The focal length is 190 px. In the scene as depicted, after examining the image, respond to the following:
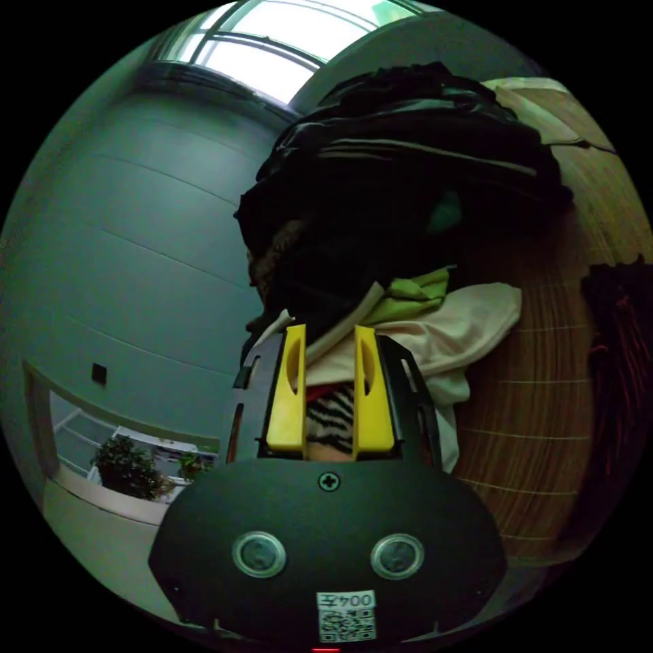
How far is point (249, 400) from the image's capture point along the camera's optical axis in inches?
2.90

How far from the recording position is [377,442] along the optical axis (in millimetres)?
63

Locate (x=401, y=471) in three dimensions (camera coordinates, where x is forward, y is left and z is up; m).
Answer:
(0.047, -0.022, -0.042)

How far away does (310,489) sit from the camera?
0.142 feet

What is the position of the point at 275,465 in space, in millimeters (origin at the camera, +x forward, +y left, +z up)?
(49, 16, -40)

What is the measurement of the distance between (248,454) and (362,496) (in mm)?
40

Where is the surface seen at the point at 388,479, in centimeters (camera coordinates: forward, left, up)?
(4.5, -1.8, -4.3)

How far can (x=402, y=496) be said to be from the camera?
1.61 inches

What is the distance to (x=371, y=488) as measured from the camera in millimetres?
44

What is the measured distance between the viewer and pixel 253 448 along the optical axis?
0.191 ft

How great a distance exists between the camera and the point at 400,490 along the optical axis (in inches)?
1.66

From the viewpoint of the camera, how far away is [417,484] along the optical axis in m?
0.043

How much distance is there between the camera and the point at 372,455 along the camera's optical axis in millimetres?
62
